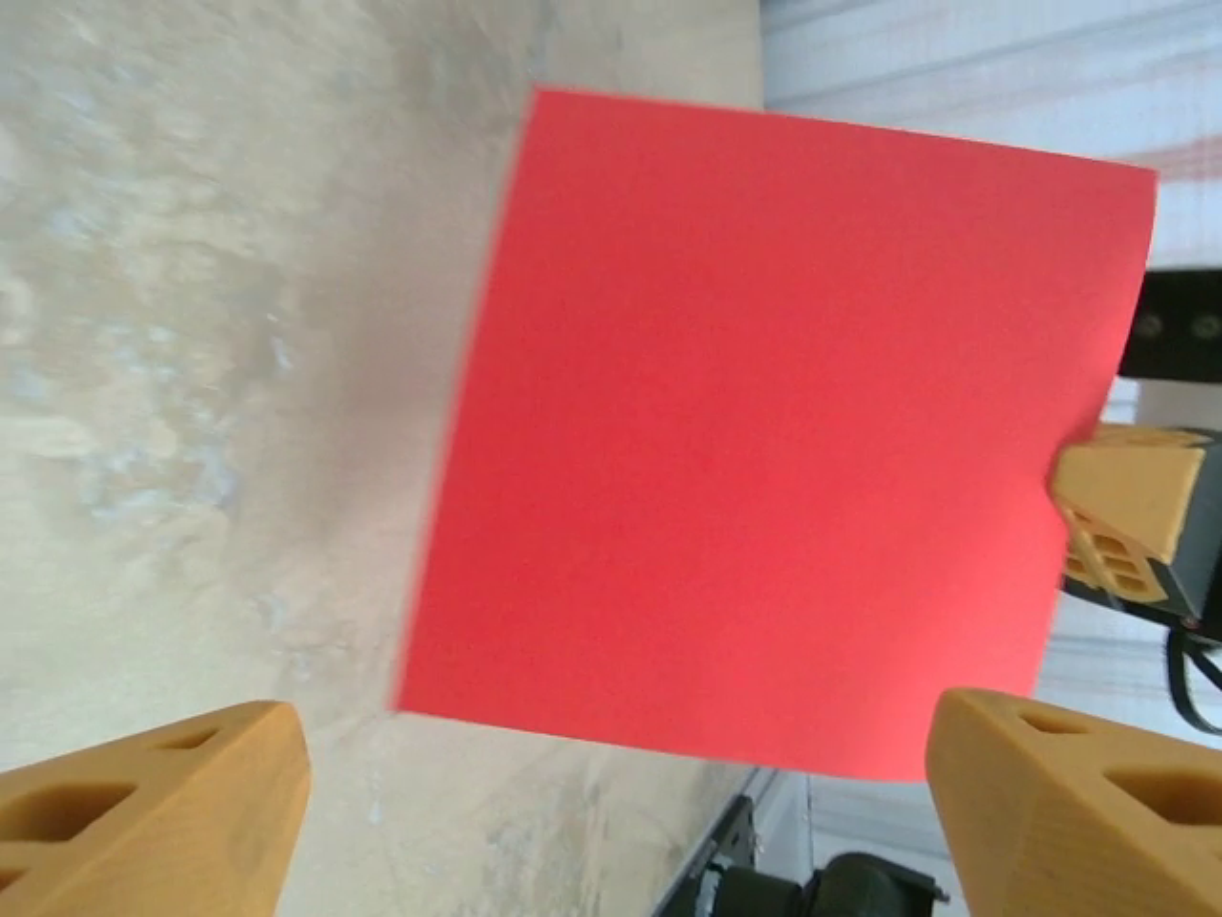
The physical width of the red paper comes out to 168 mm.
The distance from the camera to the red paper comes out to 204 mm.
